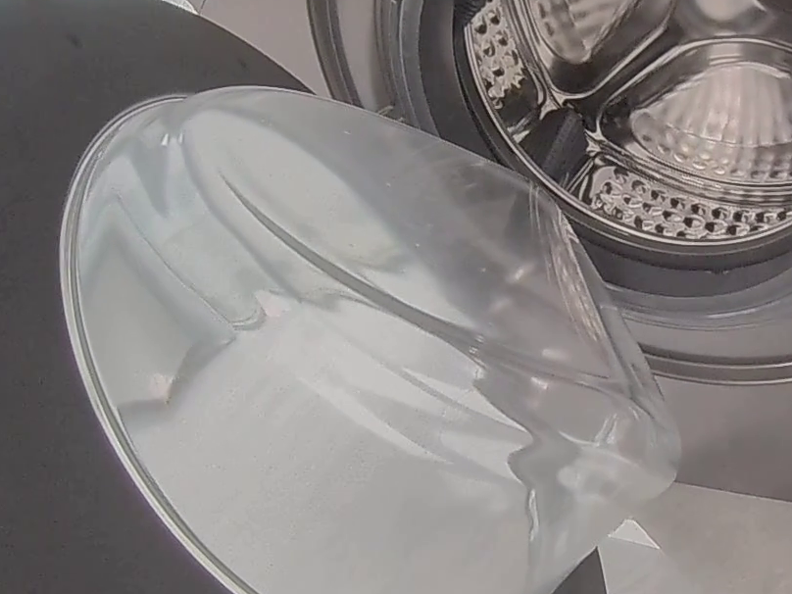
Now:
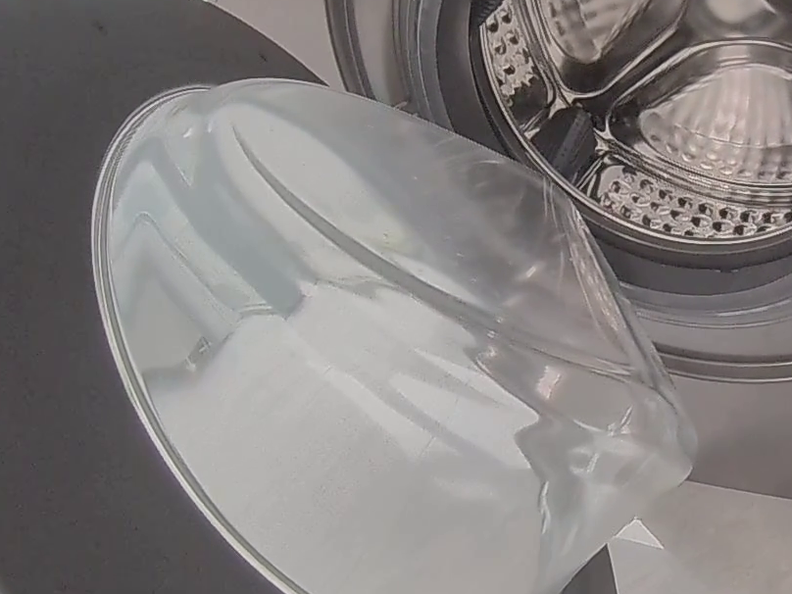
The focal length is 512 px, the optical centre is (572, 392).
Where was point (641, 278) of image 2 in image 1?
[632, 281]
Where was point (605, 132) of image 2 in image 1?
[596, 133]
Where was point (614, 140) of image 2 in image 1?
[605, 141]
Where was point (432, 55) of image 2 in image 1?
[415, 59]
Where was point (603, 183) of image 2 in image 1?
[594, 185]
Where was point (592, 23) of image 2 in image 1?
[582, 23]
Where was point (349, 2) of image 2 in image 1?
[332, 6]
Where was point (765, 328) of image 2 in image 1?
[756, 330]
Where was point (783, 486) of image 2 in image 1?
[779, 488]
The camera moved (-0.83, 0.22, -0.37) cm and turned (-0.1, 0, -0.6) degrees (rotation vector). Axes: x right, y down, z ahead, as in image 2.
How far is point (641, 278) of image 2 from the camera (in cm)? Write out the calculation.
Match in image 1: (632, 281)
Lens distortion: small
Corrected for the turn = (632, 281) rotated by (0.1, 0, 0.6) degrees = (633, 281)
Parallax in x = 633 - 641 = -8 px, too small to triangulate
Depth ≈ 42.8 cm
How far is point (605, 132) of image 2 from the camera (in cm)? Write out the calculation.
Match in image 1: (596, 133)
Lens distortion: too large to triangulate
Depth ≈ 62.5 cm
